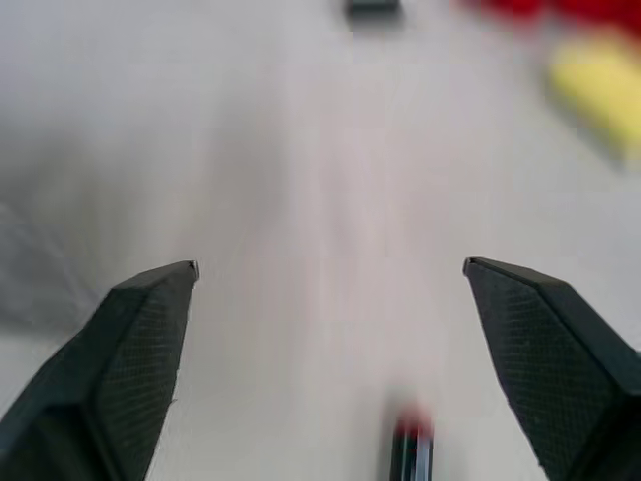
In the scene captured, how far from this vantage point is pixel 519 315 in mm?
78

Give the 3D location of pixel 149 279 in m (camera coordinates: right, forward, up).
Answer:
(-0.033, 0.080, -0.008)

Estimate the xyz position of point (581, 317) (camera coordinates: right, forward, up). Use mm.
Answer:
(45, 66, -13)

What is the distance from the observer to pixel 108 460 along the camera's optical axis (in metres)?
0.060

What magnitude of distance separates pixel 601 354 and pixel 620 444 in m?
0.013

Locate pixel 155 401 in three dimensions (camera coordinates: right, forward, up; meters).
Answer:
(-0.030, 0.074, -0.031)

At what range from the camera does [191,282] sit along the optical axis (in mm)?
100

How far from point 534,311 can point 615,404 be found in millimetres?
20

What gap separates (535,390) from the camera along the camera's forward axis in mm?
73

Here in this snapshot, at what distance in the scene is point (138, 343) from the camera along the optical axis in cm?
6.8

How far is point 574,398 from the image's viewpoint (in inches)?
2.47

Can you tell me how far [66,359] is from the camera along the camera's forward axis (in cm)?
6.0

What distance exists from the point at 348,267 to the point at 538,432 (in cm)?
13.4

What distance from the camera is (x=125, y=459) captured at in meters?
0.063

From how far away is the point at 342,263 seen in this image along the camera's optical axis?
20.3cm
